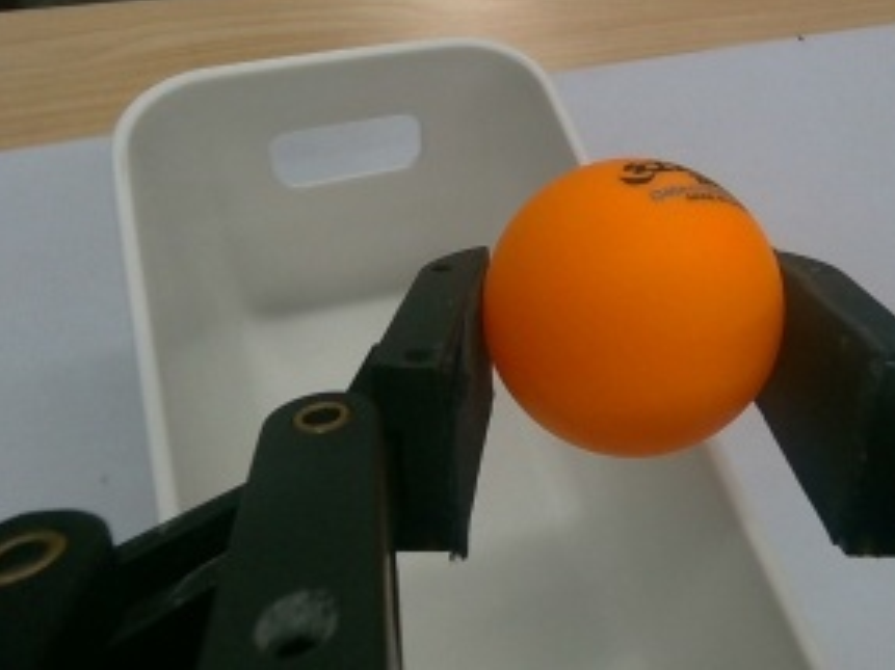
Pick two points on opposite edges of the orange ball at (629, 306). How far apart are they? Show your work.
True size ~ 4.0 cm
Opposite edges: (484, 306), (781, 306)
Apparent size = 781 - 484 = 297 px
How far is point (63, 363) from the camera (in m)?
0.214
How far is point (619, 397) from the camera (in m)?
0.084
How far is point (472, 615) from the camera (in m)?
0.195
